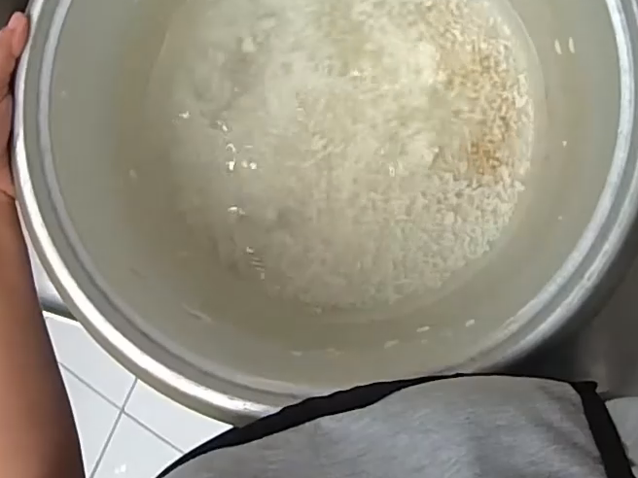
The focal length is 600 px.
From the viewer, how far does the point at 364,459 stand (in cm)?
23.3

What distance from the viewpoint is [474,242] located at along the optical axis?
0.433 m

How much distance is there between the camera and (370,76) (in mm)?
431

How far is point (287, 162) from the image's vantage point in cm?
44.6

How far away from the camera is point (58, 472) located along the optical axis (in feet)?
1.006

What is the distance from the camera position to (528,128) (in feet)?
1.394

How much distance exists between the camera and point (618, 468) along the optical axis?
0.183 metres
